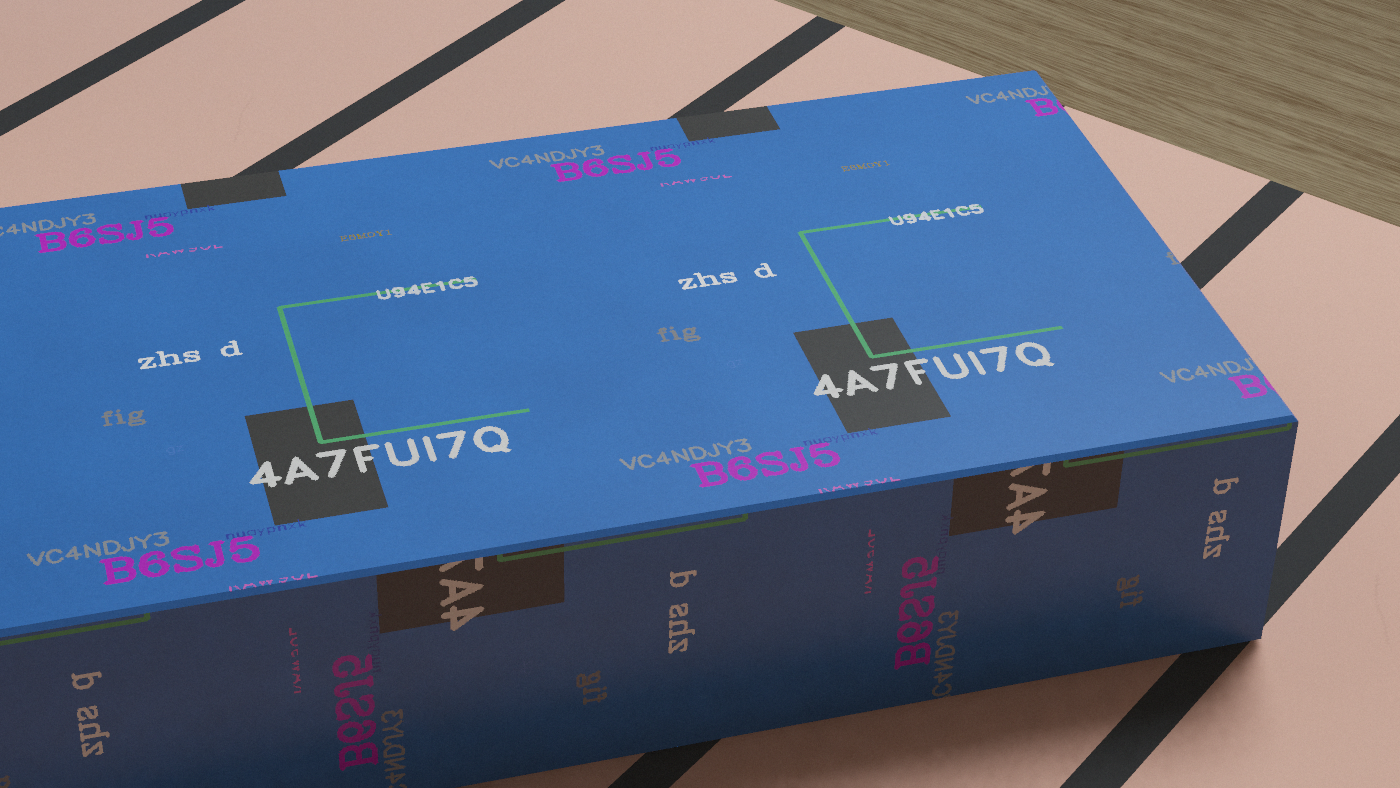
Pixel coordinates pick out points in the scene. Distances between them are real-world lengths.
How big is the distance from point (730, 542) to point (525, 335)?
0.178 feet

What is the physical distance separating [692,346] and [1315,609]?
11.2 centimetres

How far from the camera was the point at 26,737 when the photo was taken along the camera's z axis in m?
0.417

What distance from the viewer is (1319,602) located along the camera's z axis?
486mm

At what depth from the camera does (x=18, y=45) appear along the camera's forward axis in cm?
62.5

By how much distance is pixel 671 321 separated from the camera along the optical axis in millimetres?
468

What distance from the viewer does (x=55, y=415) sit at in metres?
0.445

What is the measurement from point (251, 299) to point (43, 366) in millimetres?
35

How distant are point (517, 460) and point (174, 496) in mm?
50

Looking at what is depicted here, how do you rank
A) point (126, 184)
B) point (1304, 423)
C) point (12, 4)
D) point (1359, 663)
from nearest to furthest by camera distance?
point (1359, 663), point (1304, 423), point (126, 184), point (12, 4)

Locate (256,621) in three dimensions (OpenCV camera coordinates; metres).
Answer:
(-0.062, 0.032, 0.417)

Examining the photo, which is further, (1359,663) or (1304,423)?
(1304,423)

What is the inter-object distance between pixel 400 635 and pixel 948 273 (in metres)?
0.114

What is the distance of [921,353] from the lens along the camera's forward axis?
462 mm

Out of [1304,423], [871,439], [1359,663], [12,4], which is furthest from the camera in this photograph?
[12,4]

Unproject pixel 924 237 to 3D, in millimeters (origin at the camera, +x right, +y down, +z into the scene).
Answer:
(37, -26, 489)

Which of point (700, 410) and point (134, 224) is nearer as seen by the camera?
point (700, 410)

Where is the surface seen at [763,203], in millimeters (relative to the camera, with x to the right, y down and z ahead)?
(11, -32, 497)

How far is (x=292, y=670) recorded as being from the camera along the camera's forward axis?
424 mm

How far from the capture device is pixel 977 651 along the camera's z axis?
0.461 m

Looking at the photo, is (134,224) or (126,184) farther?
(126,184)

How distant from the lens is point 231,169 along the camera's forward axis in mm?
587

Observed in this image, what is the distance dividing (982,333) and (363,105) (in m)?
0.188
